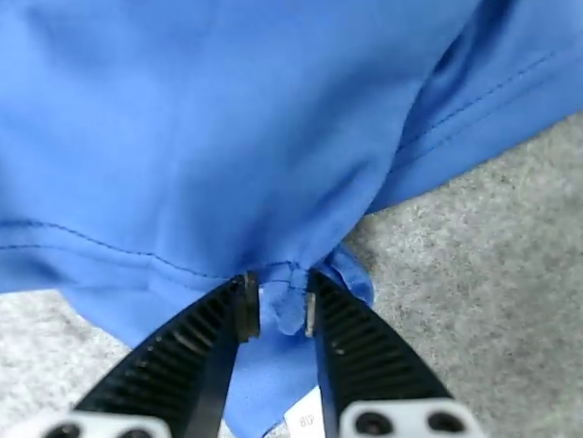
distance from the spot at (246, 57) to the blue shirt at (219, 115) in inches? Return JSON.
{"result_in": 0.7}

Report the depth value at the blue shirt at (219, 115). Answer in inches. Return JSON.
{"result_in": 4.7}

What is the depth value of the spot at (74, 302) in inches? Return JSON.
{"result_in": 5.6}

Let me know the depth of the spot at (403, 293). Answer in inches. Return JSON.
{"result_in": 5.9}

I need to know: is the spot at (246, 57) over 10 inches from the camera? Return JSON.
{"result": false}

